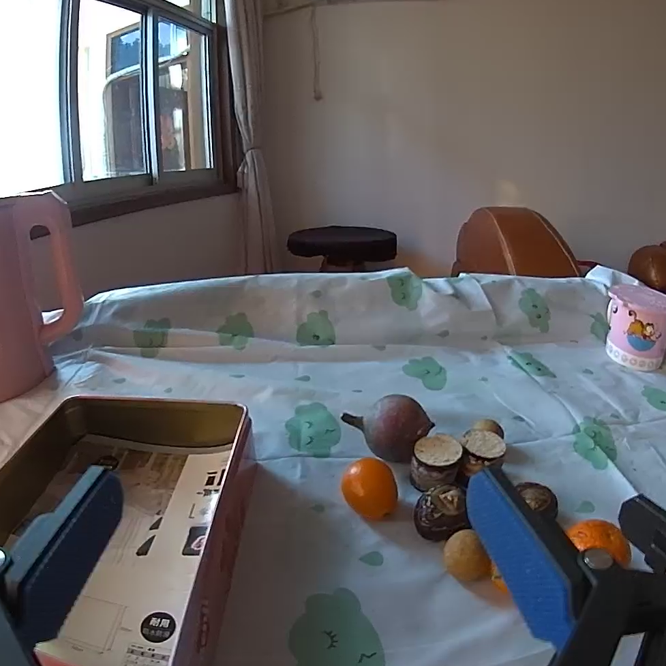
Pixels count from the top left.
Input: Give your best guess for how wide the small orange fruit @ 367,483 is.
Output: Close to 0.032 m.
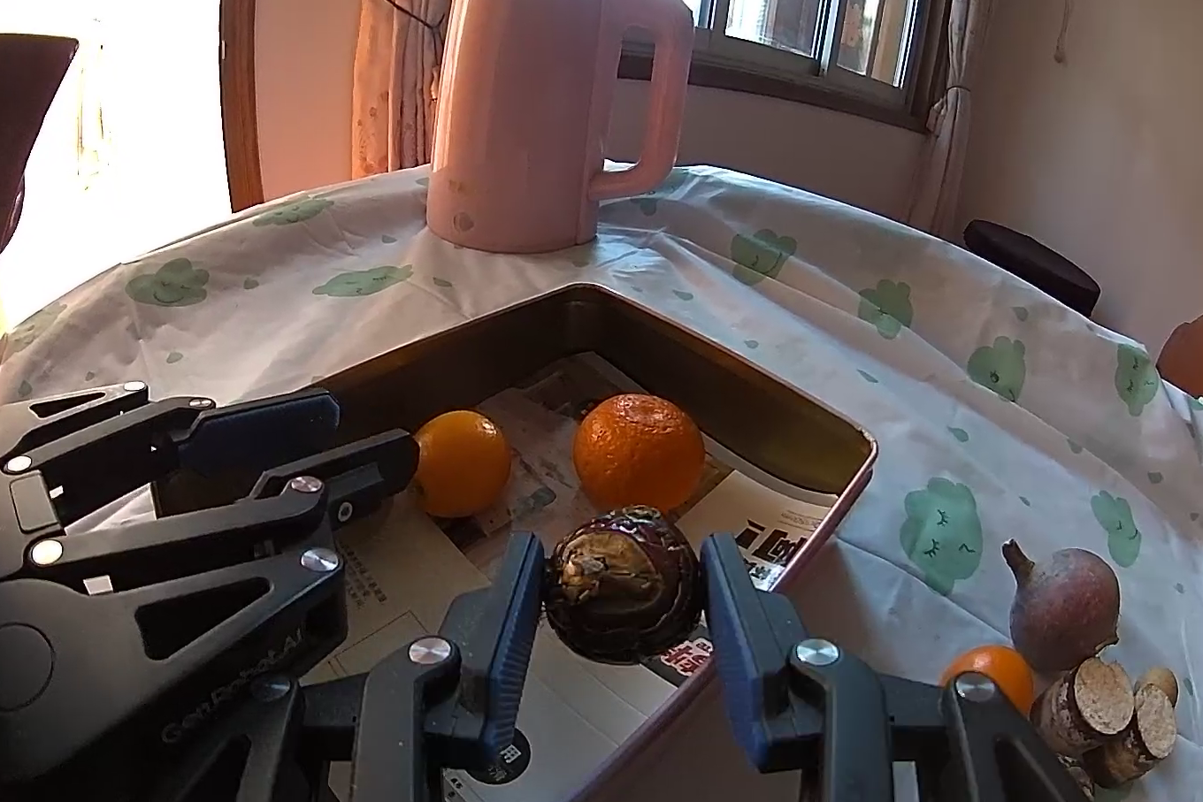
Input: Give your best guess for how wide the dark wrinkled fruit @ 623,582 is.
Output: Close to 0.035 m.
